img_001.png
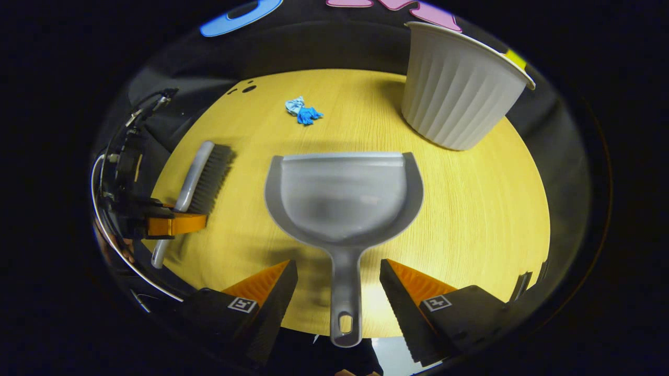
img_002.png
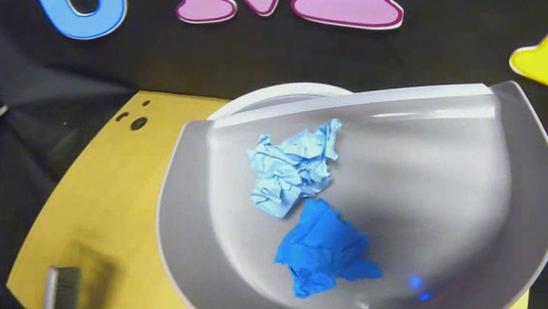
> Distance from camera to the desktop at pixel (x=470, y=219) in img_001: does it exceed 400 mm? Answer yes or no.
No
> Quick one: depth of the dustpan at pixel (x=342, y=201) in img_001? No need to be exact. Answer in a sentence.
It's about 217 mm away.
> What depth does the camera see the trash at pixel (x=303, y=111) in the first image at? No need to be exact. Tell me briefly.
Maybe 273 mm.
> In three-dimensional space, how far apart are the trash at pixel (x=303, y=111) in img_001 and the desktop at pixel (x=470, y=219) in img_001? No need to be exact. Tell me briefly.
Somewhere around 357 mm.
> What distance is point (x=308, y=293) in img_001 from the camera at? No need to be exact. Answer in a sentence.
Point (x=308, y=293) in img_001 sits about 169 mm away.
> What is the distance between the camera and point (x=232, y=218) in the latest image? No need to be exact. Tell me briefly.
Looks like 177 mm.
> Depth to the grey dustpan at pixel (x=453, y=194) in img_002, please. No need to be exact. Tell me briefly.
Somewhere near 138 mm.
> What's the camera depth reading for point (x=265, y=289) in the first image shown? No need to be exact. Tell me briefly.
About 88 mm.
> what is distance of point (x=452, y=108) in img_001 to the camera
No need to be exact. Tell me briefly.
Maybe 168 mm.
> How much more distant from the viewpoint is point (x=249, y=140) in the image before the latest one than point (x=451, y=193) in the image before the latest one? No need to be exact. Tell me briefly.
66 mm, approximately.
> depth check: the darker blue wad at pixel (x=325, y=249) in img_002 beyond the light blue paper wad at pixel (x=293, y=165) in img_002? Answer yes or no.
No
